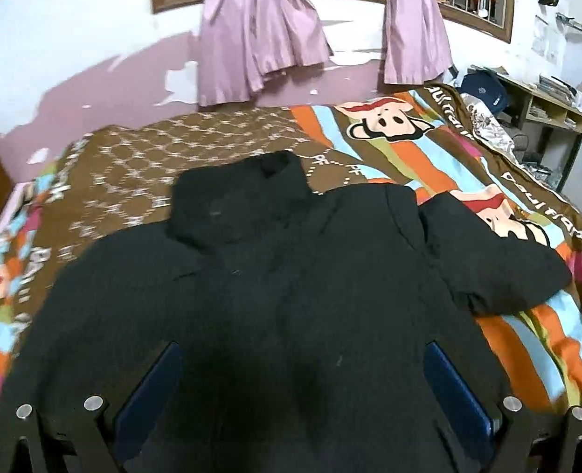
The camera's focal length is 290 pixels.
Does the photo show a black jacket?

yes

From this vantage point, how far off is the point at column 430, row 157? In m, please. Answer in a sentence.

The point at column 430, row 157 has a depth from the camera of 0.669m.

